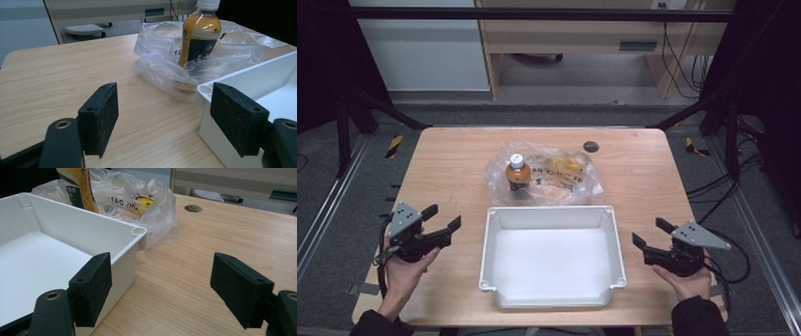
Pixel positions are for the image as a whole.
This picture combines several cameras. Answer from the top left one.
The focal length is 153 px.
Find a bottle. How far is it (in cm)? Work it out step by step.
Location: (199, 31)
Edges: (182, 31), (219, 36)
Apparent span = sqrt((219 - 182)^2 + (36 - 31)^2) = 37 px
True span ≈ 5.5 cm
Depth = focal length * true span / apparent span = 153 * 5.5 / 37 = 22.7 cm
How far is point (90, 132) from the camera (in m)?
0.070
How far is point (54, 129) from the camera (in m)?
0.061
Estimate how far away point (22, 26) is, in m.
1.094
